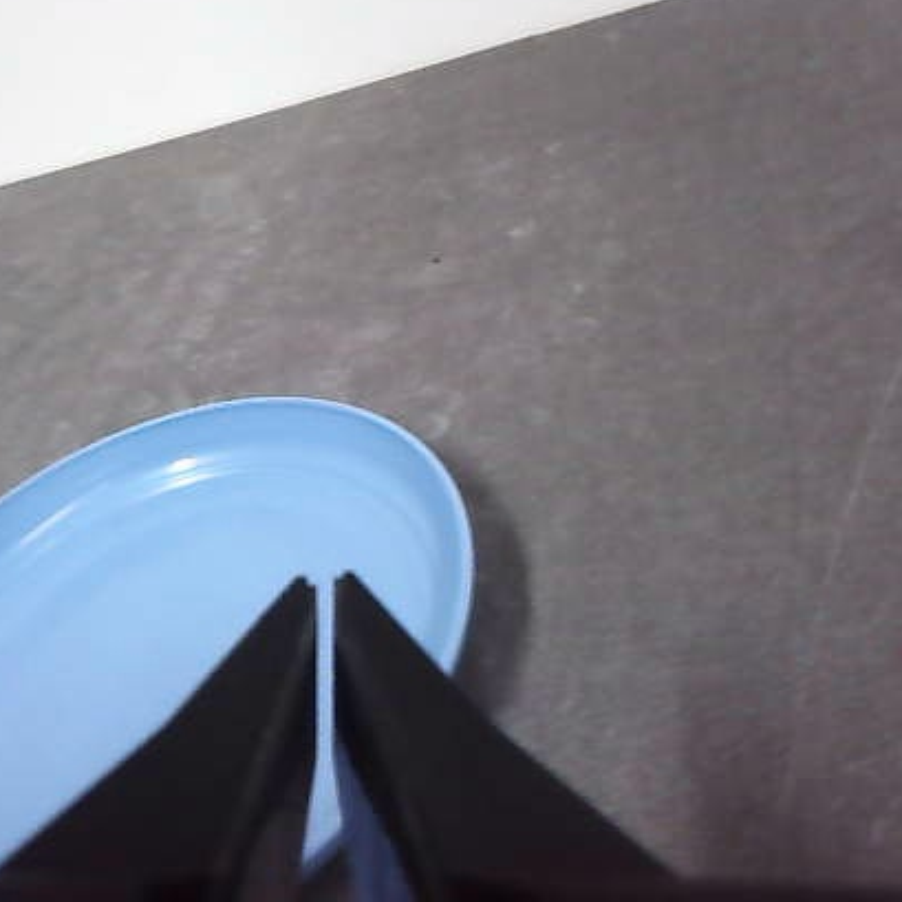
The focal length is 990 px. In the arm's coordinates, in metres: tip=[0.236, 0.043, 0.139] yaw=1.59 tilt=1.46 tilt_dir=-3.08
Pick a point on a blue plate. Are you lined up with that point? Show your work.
Blue plate: at (84, 640)
Going straight down, the gripper lands: below the picture
Error right in the picture ≈ -0.125 m
Error up in the picture ≈ 0.146 m
Picture right, in the arm's axes = (cos(yaw), sin(yaw)) = (cos(1.59), sin(1.59)) = (-0.019, 1.000)
Picture up, in the arm's axes = (-sin(yaw), cos(yaw)) = (-1.000, -0.019)
Move = error right * picture right + error up * picture up = -0.125 * (-0.019, 1.000) + 0.146 * (-1.000, -0.019) = (-0.144, -0.128) m
New position = tip + move = (0.236, 0.043) + (-0.144, -0.128) = (0.092, -0.085) m
Length of the move = sqrt((-0.144)^2 + (-0.128)^2) = 0.193 m
Lined up (within 0.02 m)? 0.193 >= 0.02, so no
